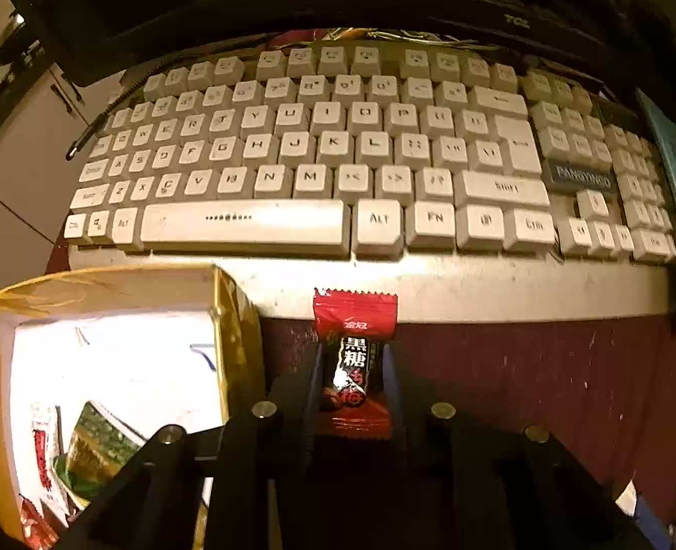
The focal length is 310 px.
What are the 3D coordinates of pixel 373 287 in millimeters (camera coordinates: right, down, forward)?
(15, 5, 135)

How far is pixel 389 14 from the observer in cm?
13.8

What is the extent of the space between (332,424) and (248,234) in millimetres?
82

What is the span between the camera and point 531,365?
11.8 cm

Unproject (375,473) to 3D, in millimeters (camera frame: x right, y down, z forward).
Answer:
(15, 81, 109)

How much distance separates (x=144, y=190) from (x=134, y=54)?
0.434 feet

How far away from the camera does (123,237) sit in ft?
0.433

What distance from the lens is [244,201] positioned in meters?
0.129

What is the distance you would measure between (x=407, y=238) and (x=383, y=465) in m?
0.096

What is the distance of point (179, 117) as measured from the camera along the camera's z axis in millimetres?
144

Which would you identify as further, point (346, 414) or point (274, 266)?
point (274, 266)

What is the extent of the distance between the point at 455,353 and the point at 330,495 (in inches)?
3.19

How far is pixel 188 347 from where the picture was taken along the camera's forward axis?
12.9 centimetres

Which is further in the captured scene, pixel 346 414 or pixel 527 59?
pixel 527 59

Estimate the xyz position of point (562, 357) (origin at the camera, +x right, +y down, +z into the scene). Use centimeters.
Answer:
(10.7, 4.0, 11.8)

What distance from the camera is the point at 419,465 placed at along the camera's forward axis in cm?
6.1

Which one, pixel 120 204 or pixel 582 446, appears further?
pixel 120 204

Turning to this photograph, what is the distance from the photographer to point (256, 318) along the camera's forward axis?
12.7cm

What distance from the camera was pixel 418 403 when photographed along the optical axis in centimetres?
8.0

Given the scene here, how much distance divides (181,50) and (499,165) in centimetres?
21.8

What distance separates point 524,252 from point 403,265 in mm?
62
